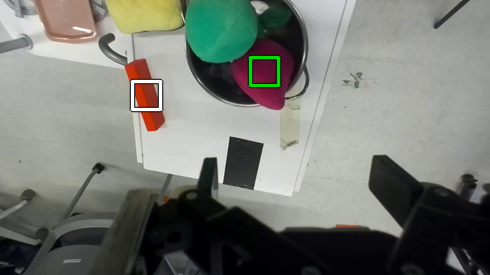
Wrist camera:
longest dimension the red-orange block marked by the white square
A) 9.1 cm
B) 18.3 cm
A) 9.1 cm

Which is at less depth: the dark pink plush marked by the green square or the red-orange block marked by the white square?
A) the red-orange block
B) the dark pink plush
B) the dark pink plush

